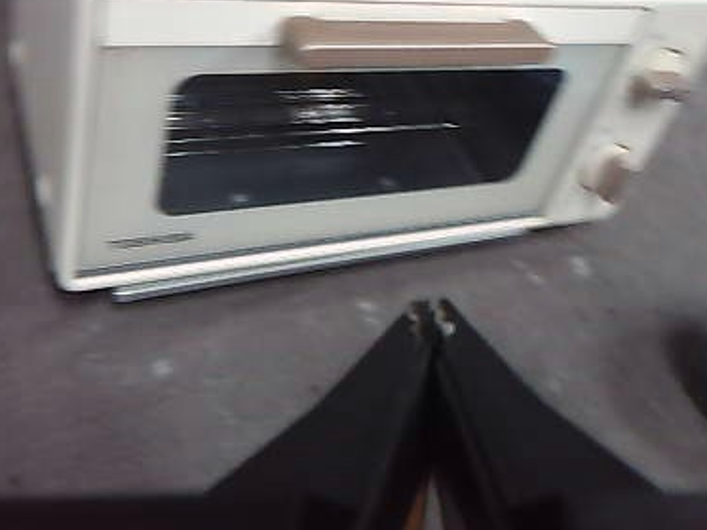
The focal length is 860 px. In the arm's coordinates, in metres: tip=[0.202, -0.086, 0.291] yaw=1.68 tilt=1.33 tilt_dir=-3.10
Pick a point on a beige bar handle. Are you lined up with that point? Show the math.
Beige bar handle: pixel (316, 40)
Going straight down, the gripper lands: below the picture
Offset right in the picture: about -0.028 m
Offset up in the picture: about 0.243 m
Picture right, in the arm's axes = (cos(yaw), sin(yaw)) = (cos(1.68), sin(1.68)) = (-0.109, 0.994)
Picture up, in the arm's axes = (-sin(yaw), cos(yaw)) = (-0.994, -0.109)
Move = offset right * picture right + offset up * picture up = -0.028 * (-0.109, 0.994) + 0.243 * (-0.994, -0.109) = (-0.238, -0.054) m
New position = tip + move = (0.202, -0.086) + (-0.238, -0.054) = (-0.036, -0.140) m
Length of the move = sqrt((-0.238)^2 + (-0.054)^2) = 0.244 m
Lined up (within 0.02 m)? 0.244 >= 0.02, so no
